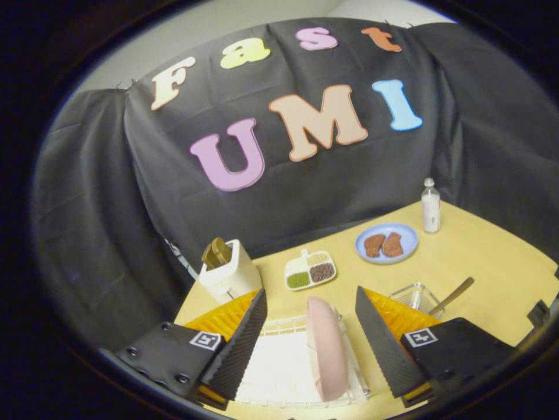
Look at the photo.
quick q: the spot at <227, 88> under 1 meter from the cam? True or false?
true
Please identify which of the spot at <381, 282> and the spot at <219, 255> is nearest the camera.
The nearer one is the spot at <381, 282>.
Would you say the spot at <251, 257> or the spot at <457, 295> is farther from the camera?
the spot at <251, 257>
What distance is the spot at <350, 107> from the camera at? Roughly is fine.
Depth: 0.65 meters.
Checking: how far is the spot at <437, 327> from my camera right now? Roughly is fine.
Around 0.05 meters.
Could you tell me how far apart the spot at <227, 88> and the spot at <219, 255> really are? Roughly is fine.
They're about 0.72 meters apart.
